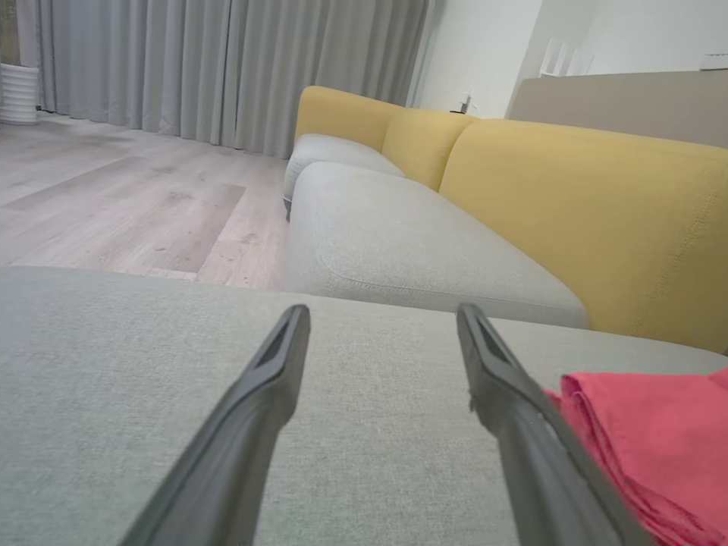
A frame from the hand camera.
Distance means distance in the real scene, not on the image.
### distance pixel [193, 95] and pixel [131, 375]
approx 3.6 meters

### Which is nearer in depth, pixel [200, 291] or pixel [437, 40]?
Pixel [200, 291] sits closer.

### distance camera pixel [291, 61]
3.3 meters or so.

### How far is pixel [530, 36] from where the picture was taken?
Its depth is about 1.7 meters.

